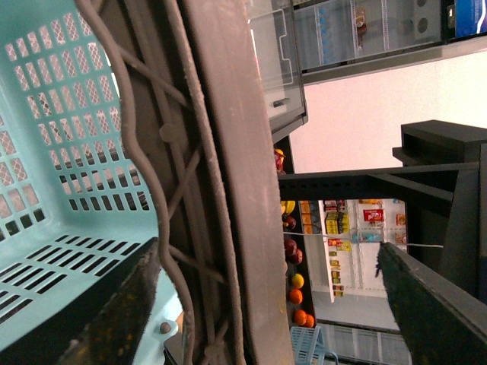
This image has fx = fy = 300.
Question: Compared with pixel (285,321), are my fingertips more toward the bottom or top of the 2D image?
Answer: Top

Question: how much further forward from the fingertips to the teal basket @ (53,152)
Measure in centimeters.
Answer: 20.9 centimeters

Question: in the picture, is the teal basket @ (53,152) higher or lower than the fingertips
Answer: Higher

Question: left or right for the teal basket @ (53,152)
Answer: Left

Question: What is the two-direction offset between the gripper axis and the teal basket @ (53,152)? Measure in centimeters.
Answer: Left by 20.4 centimeters / down by 5.7 centimeters

